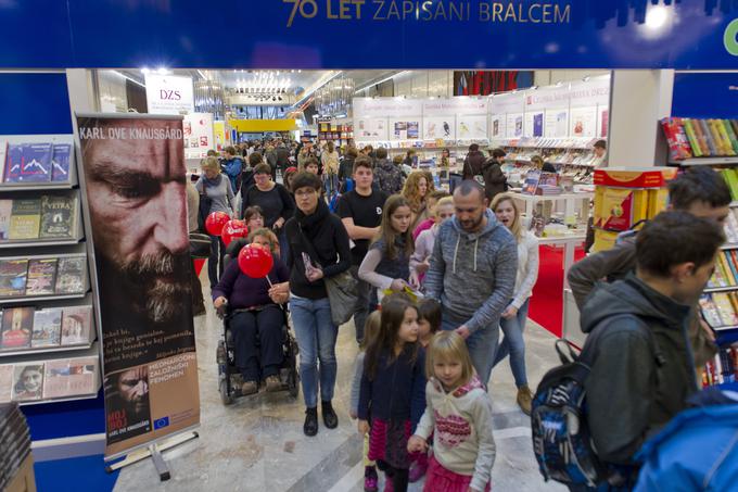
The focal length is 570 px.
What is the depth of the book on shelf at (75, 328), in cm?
349.8
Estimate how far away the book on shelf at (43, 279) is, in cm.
343.2
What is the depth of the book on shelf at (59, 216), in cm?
341.4
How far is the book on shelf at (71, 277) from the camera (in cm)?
347.3
